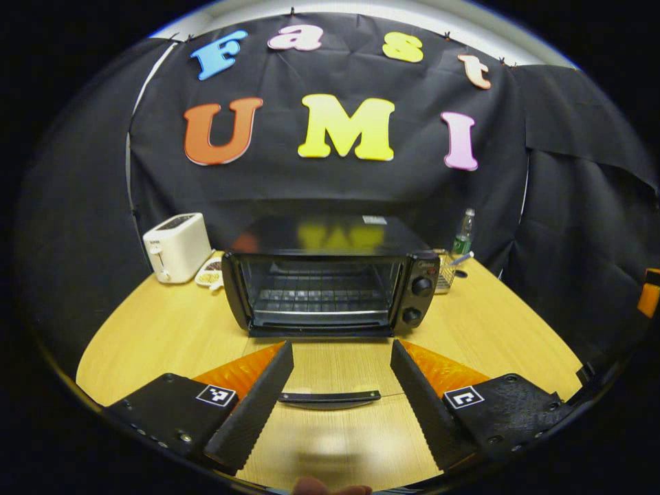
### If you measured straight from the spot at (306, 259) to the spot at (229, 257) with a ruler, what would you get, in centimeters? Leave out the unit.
10.7

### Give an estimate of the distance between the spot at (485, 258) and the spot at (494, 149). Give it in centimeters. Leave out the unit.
55.3

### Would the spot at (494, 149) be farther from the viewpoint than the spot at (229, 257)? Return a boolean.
true

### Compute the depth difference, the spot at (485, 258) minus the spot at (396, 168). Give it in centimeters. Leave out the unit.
11.7

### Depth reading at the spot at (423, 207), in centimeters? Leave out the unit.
75.0

